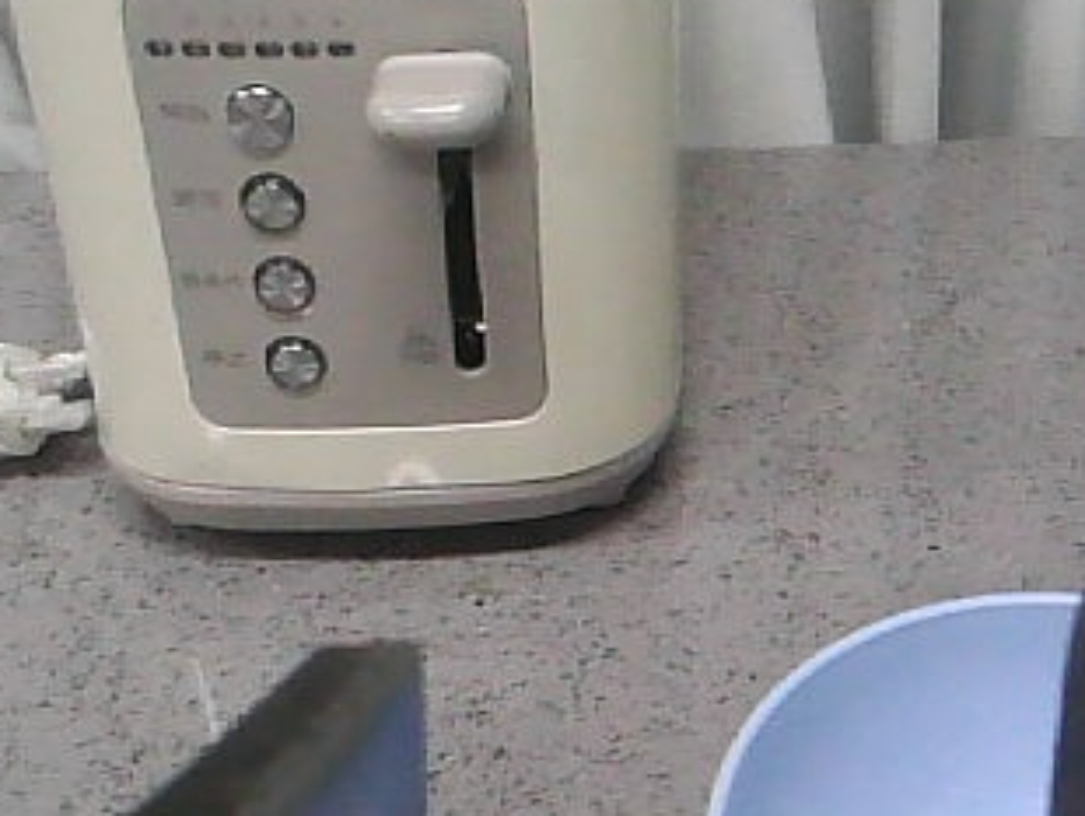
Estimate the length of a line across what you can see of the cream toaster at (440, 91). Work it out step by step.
Physical span ≈ 14.0 cm
Edges: (34, 98), (674, 87)
Span in pixels = √((674 − 34)² + (98 − 87)²) = 640 px
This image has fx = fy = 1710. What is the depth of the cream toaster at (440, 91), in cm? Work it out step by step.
Depth = focal length × physical span / span in pixels = 1710 × 14.0 / 640 = 37.4 cm
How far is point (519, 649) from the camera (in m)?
0.411
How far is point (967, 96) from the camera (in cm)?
69.0
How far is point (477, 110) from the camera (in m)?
0.350
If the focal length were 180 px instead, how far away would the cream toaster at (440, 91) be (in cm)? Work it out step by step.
Depth = focal length × physical span / span in pixels = 180 × 14.0 / 640 = 3.9 cm
